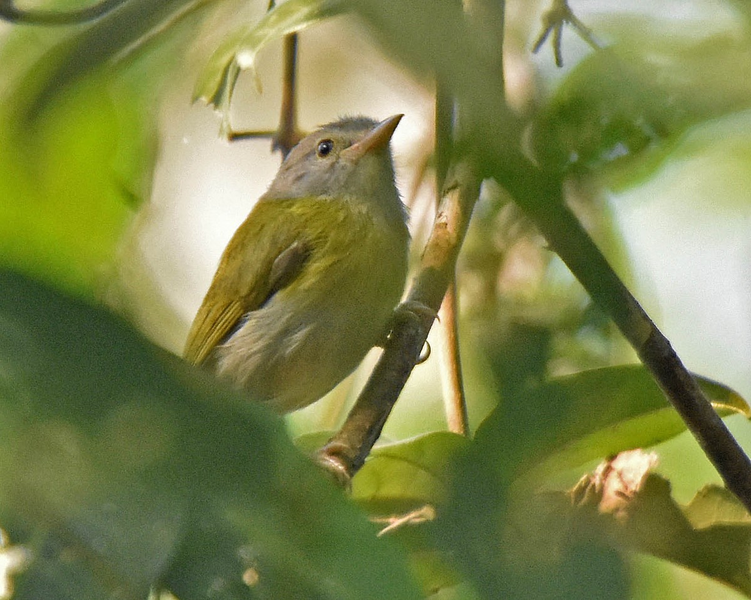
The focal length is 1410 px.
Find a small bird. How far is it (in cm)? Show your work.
Position in the image: (310, 270)
Endpoints: (249, 394), (391, 116)
Apparent size = sqrt((391 - 249)**2 + (394 - 116)**2) = 312 px
Physical size ~ 9.1 cm
Distance = focal length * physical size / apparent size = 1410 * 9.1 / 312 = 41.1 cm
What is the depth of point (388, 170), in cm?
43.9
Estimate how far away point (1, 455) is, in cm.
18.8
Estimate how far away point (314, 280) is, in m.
0.400
